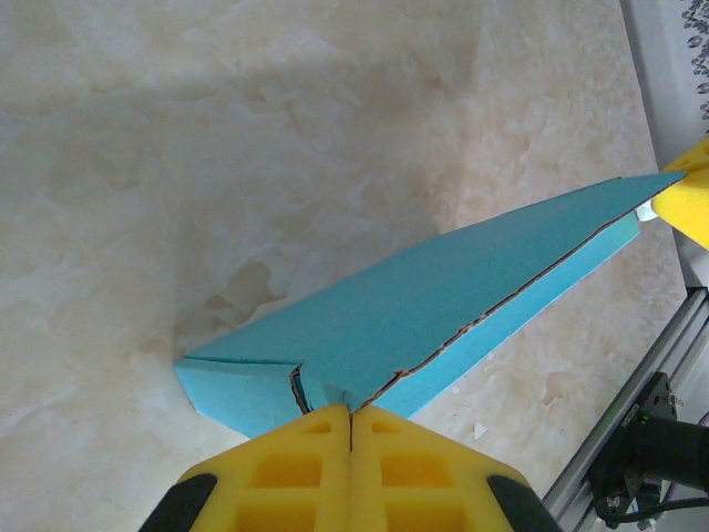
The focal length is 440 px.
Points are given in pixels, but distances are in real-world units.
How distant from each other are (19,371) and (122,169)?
96 millimetres

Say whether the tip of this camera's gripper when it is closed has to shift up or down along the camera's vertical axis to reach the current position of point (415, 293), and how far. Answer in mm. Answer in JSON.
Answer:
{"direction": "up", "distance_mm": 26}

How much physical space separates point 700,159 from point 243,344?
220 millimetres

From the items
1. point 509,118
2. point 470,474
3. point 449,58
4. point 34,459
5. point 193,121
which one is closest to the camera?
point 470,474

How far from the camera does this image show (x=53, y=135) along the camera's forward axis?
0.186 meters

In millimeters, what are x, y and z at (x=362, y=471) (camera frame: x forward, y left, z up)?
(65, -2, -30)

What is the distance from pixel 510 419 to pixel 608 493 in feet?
0.542

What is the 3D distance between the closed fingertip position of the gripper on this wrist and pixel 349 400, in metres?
0.006

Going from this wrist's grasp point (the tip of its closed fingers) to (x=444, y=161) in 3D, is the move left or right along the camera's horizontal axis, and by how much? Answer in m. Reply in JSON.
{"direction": "right", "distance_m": 0.073}

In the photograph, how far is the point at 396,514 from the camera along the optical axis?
0.058 meters

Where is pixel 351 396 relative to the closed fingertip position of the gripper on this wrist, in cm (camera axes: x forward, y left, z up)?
(0.1, 0.0, 0.7)

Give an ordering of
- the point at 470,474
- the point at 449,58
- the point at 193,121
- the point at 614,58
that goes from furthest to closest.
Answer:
the point at 614,58 > the point at 449,58 > the point at 193,121 > the point at 470,474

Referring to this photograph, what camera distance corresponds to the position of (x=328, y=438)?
0.246ft

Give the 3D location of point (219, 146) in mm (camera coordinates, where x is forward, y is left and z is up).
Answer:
(229, 67, 65)

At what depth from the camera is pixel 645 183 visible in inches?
7.70

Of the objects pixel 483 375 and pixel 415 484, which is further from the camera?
pixel 483 375

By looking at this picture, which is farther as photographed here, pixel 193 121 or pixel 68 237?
pixel 193 121

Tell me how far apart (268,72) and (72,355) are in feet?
0.582

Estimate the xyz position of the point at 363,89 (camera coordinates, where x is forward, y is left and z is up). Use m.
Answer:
(0.287, -0.011, 0.119)

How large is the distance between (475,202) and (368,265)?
122mm

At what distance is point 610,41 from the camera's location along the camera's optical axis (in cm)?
51.0

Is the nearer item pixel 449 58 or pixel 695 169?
pixel 695 169

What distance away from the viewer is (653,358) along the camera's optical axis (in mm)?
525

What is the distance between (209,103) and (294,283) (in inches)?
4.16

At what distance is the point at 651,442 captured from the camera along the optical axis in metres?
0.444

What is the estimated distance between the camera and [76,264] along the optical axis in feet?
0.618

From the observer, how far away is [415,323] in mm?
123
